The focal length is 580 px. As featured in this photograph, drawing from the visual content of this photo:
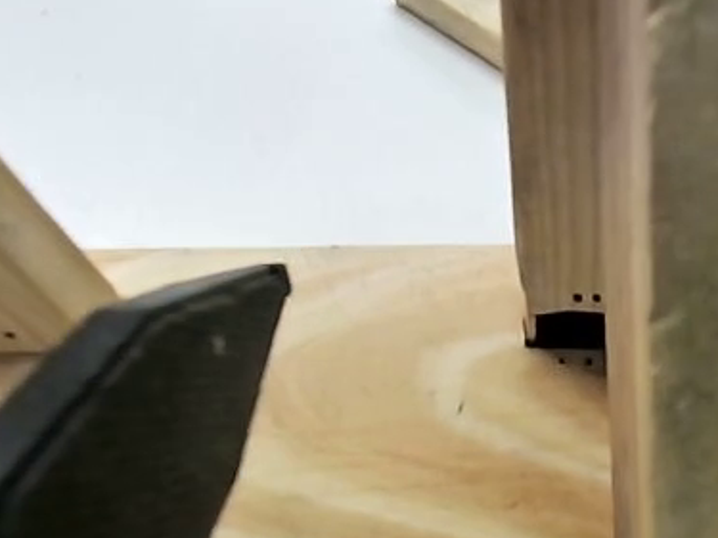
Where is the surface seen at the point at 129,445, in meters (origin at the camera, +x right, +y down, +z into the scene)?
(-0.023, 0.018, 0.067)

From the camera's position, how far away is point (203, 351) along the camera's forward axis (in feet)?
0.26

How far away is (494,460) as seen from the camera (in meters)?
0.12

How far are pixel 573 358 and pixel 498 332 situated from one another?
0.02m

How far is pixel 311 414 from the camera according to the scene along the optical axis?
140mm

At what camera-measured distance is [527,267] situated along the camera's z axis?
0.12 meters

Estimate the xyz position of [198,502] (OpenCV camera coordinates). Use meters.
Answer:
(-0.019, 0.029, 0.078)

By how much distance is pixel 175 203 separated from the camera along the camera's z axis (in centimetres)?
21.7

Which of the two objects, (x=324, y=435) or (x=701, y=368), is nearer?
(x=701, y=368)

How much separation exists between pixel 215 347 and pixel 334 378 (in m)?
0.07

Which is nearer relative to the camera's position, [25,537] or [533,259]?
[25,537]

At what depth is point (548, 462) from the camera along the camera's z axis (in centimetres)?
12.3

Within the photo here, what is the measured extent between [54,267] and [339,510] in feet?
0.27

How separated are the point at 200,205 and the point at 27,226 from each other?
3.18 inches

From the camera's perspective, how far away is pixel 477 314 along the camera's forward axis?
0.14m

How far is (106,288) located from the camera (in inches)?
6.14

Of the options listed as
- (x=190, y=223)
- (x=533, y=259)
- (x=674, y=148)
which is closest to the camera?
(x=674, y=148)

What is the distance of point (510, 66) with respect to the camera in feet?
0.29

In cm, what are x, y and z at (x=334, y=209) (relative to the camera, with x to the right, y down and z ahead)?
(-0.8, -2.1, 20.4)

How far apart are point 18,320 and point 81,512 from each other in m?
0.10

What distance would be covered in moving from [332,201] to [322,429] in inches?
3.61

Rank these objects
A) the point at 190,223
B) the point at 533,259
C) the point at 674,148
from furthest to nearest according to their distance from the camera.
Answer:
1. the point at 190,223
2. the point at 533,259
3. the point at 674,148
